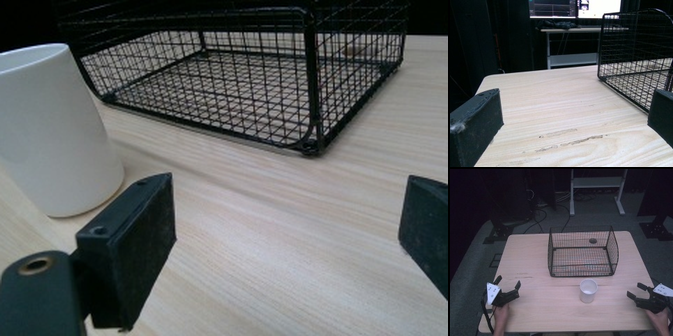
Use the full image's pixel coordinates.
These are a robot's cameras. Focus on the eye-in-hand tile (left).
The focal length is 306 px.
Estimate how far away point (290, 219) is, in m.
0.18
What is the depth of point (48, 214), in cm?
21.3
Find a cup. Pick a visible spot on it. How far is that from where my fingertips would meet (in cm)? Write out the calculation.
Where the fingertips would meet: at (281, 185), depth: about 11.2 cm
Cup: at (37, 126), depth: about 17.4 cm
Ahead = object depth - fingertip depth = 17.4 - 11.2 = 6.2 cm
Right of the fingertips: about -13.5 cm
Down from the fingertips: about -3.0 cm
Total distance = sqrt(ahead^2 + right^2 + down^2) = sqrt(6.2^2 + (-13.5)^2 + (-3.0)^2) = 15.2 cm
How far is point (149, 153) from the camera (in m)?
0.27
